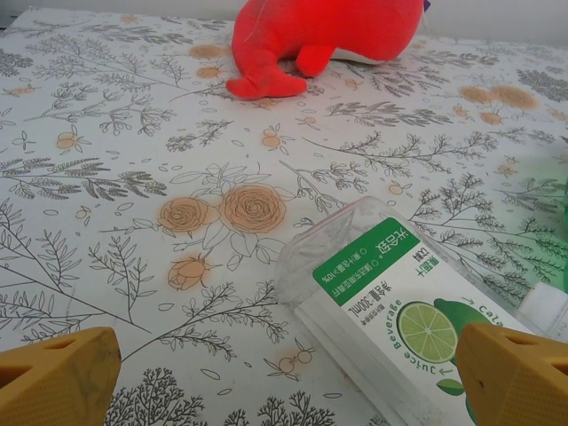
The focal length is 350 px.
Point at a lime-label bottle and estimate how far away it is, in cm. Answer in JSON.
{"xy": [390, 294], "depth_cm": 13.7}
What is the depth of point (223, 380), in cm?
14.9
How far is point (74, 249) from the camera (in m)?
0.182
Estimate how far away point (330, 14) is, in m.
0.291
